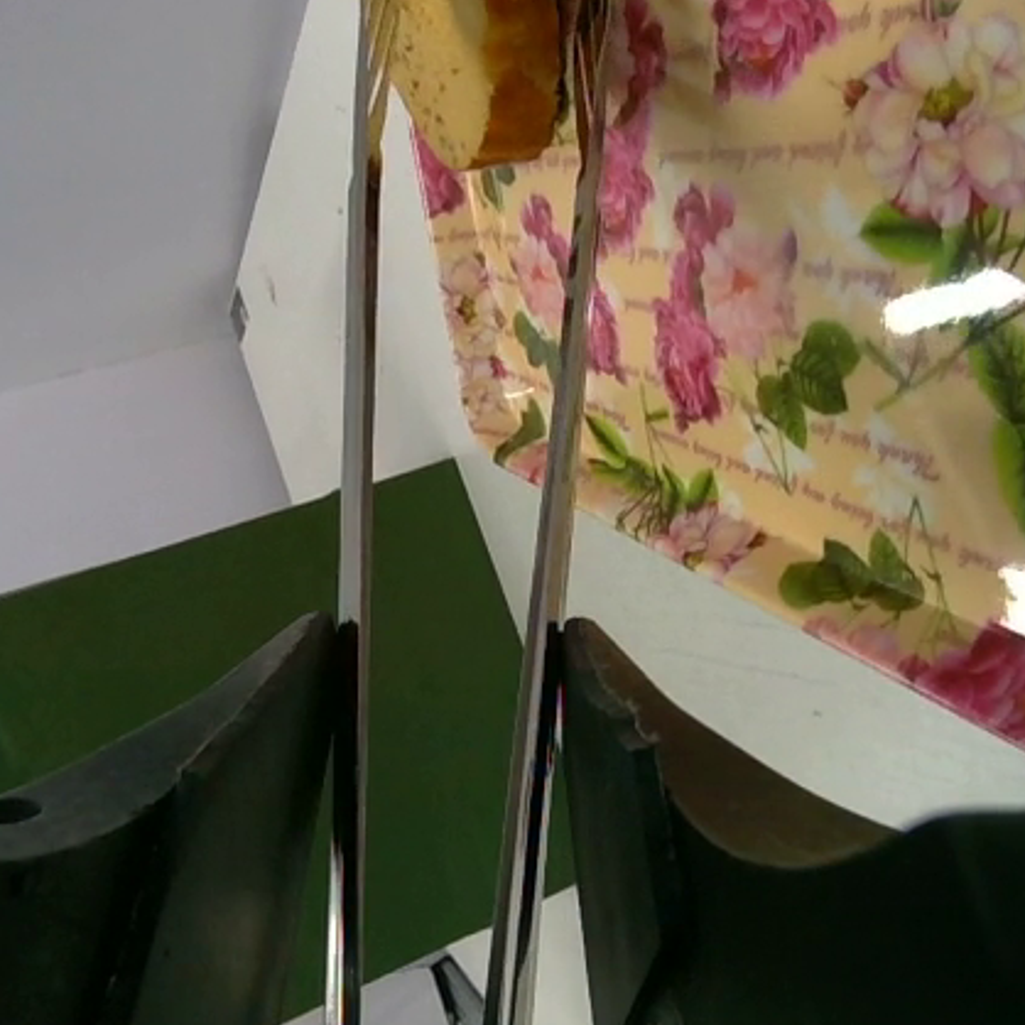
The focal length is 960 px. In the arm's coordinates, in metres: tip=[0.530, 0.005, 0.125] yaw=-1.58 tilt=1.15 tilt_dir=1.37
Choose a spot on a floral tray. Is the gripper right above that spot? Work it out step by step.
Floral tray: at (933, 388)
Spot straight below the gripper: (946, 470)
Gap right in the image ≈ -0.008 m
Gap up in the image ≈ 0.014 m
Image right, in the arm's axes = (cos(yaw), sin(yaw)) = (cos(-1.58), sin(-1.58)) = (-0.009, -1.000)
Image up, in the arm's axes = (-sin(yaw), cos(yaw)) = (1.000, -0.009)
Move = gap right × image right + gap up × image up = -0.008 × (-0.009, -1.000) + 0.014 × (1.000, -0.009) = (0.014, 0.008) m
New position = tip + move = (0.530, 0.005) + (0.014, 0.008) = (0.544, 0.013) m
Length of the move = √(0.014² + 0.008²) = 0.016 m
Lined up (within 0.02 m)? 0.016 < 0.02, so yes
